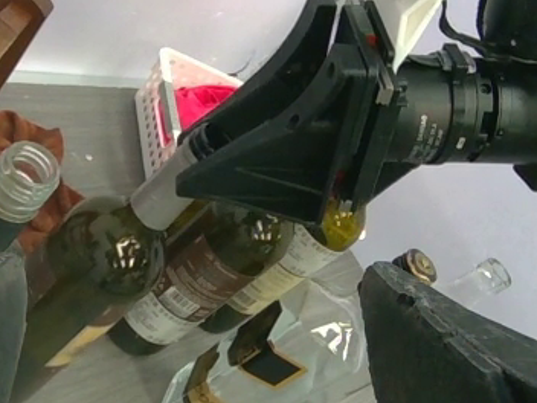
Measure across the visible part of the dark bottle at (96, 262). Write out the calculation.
Actual span ≈ 6.5 cm
Edges: (61, 225), (134, 302)
Apparent span = sqrt((134 - 61)^2 + (302 - 225)^2) = 106 px
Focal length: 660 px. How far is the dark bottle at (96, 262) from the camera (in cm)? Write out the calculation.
Distance from the camera = focal length * actual span / apparent span = 660 * 6.5 / 106 = 40.5 cm
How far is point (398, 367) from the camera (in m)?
0.115
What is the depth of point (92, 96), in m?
0.804
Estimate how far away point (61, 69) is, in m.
0.792
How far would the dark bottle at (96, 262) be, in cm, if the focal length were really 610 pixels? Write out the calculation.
Distance from the camera = focal length * actual span / apparent span = 610 * 6.5 / 106 = 37.4 cm
